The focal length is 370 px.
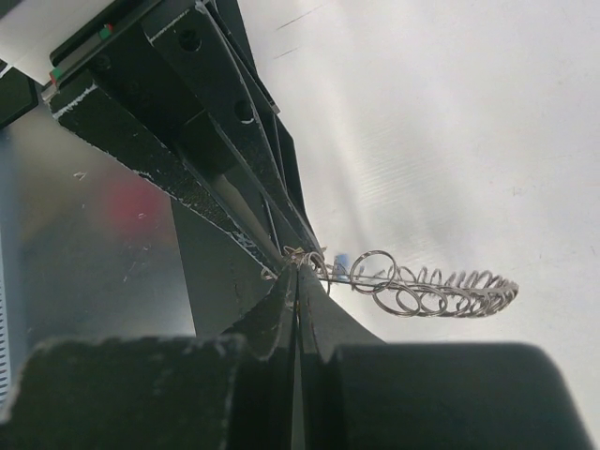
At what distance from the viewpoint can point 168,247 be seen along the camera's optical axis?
485 mm

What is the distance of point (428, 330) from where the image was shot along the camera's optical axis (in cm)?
37.1

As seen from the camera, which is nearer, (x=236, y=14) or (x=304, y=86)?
(x=304, y=86)

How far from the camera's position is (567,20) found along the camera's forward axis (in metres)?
0.371

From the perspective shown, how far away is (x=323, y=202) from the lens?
42.7cm

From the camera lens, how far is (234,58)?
15.0 centimetres

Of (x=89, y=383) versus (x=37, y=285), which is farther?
(x=37, y=285)

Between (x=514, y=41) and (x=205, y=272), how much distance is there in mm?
436

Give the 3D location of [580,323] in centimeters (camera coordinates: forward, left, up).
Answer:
(33.2, -25.6, -8.6)

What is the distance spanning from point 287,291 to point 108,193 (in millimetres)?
511

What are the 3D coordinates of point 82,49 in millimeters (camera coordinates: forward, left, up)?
(129, 78, 64)

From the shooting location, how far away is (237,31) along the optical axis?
1.641 feet

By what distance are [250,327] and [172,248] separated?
0.430 metres

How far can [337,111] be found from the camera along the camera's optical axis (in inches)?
17.23

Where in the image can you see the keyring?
(442, 287)

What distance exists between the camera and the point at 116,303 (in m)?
0.501

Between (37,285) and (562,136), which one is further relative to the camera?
(37,285)

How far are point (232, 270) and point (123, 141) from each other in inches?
12.61
